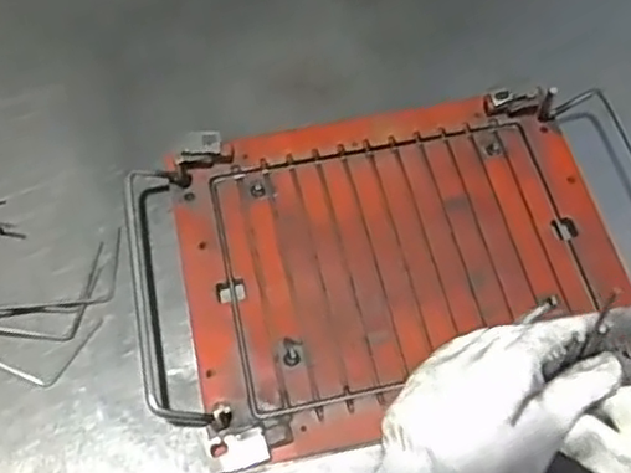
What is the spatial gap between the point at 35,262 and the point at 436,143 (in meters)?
0.31

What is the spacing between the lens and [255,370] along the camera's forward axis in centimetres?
52.9

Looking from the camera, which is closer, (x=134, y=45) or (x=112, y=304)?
(x=112, y=304)

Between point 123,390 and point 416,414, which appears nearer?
point 416,414

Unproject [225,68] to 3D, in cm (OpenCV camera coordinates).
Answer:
(-7.3, -13.7, 64.8)

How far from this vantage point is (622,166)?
1.997 ft

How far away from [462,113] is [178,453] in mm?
328

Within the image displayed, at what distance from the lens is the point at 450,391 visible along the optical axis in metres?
0.37

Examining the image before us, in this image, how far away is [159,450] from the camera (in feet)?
1.70

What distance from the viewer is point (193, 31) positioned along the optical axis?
2.218ft

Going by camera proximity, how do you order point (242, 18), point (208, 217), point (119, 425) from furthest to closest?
point (242, 18)
point (208, 217)
point (119, 425)

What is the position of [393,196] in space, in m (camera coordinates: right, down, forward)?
(0.057, -0.029, 0.587)

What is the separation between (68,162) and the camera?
61.7cm

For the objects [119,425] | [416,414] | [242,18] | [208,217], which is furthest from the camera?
[242,18]

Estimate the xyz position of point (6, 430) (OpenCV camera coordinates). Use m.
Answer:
(-0.197, 0.124, 0.521)

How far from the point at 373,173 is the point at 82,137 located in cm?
23.1

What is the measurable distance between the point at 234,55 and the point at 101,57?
116mm

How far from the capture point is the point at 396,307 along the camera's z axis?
54.2 cm

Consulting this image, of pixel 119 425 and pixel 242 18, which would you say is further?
pixel 242 18

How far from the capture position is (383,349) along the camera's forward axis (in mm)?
529

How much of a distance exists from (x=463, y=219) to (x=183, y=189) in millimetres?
206

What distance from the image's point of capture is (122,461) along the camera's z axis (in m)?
0.52

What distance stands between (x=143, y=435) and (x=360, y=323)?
0.518 feet
